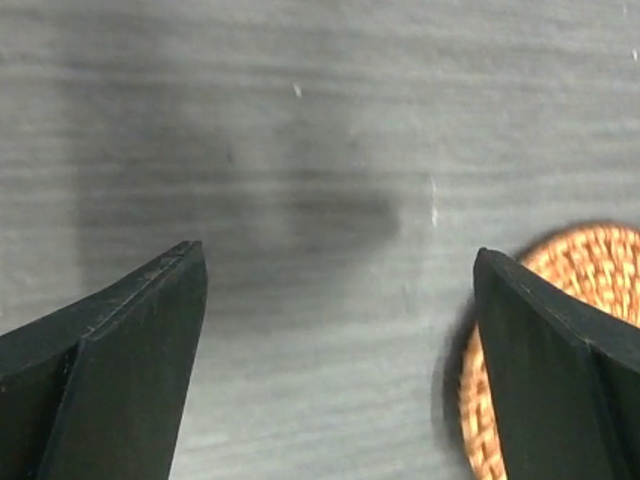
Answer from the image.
### Does the end effector need a leftward or rightward shift to align with the ringed wooden coaster at <615, 268>?
Confirmed: right.

### how much further forward from the jaw tips to the ringed wooden coaster at <615, 268>
(Unit: mm)
Looks like 23 millimetres.

